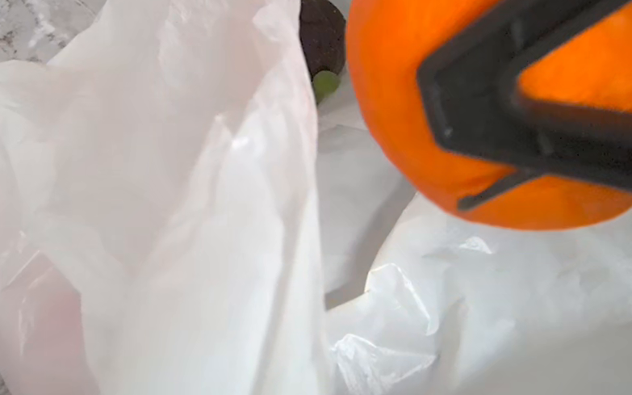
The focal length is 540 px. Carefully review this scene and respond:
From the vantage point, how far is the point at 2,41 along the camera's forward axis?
0.39 meters

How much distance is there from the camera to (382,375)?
310mm

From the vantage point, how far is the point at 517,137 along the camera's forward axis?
0.291ft

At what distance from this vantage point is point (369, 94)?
104 mm

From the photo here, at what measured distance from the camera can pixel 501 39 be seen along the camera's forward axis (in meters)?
0.08

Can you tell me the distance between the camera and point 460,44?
8.6 centimetres

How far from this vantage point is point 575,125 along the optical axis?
3.17 inches

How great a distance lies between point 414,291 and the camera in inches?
13.08

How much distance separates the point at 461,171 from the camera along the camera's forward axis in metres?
0.10

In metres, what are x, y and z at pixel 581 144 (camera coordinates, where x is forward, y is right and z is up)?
(0.083, 0.037, 0.007)

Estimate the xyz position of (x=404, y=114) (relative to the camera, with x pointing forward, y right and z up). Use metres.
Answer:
(0.101, 0.015, 0.014)

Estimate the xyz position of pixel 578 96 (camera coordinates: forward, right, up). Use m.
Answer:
(0.092, 0.040, 0.015)
